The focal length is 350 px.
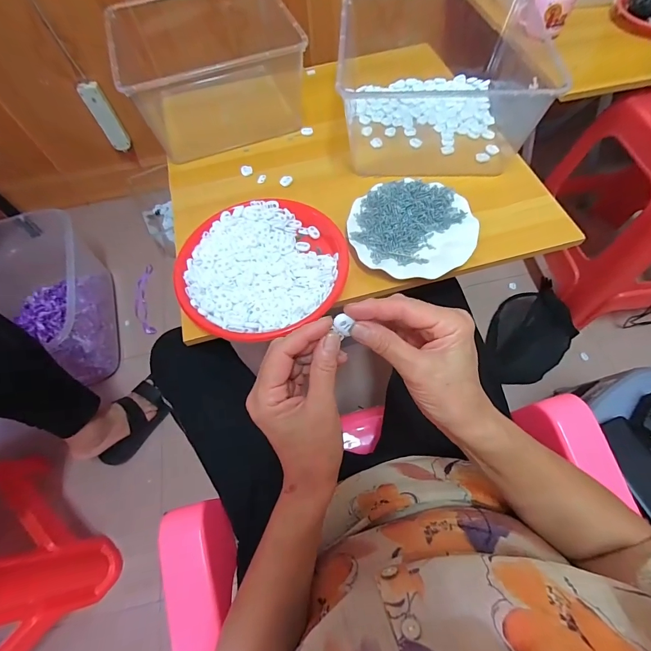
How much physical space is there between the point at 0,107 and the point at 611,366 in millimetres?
1718

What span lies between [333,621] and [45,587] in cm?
69.5

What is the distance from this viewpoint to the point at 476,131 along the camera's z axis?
62.2 centimetres

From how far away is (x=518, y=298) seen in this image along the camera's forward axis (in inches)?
38.15

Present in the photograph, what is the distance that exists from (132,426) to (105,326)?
12.22 inches

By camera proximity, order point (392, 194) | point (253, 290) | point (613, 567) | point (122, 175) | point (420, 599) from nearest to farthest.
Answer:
point (420, 599) < point (613, 567) < point (253, 290) < point (392, 194) < point (122, 175)

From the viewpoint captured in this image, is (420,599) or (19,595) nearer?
(420,599)

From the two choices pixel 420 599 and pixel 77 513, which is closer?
pixel 420 599

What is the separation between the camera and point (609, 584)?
23.5 centimetres

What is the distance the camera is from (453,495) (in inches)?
13.97

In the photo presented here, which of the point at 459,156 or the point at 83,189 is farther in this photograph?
the point at 83,189

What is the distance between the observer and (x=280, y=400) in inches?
9.99

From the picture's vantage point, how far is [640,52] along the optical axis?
72.3 centimetres

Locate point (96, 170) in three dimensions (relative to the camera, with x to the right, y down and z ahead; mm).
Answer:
(-725, -490, 1116)

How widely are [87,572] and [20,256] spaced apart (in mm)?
973

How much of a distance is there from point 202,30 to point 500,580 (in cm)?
118.7

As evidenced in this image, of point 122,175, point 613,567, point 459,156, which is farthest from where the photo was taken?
point 122,175

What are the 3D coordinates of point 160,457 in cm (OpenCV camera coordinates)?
(-40.0, 32.1, 85.5)

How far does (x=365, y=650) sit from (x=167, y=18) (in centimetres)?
121.2

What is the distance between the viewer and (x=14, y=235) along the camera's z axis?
111.4cm

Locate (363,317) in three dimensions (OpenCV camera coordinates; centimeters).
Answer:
(2.8, -0.6, 26.4)

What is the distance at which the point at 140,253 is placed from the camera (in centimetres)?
128.4

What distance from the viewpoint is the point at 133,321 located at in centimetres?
103.8
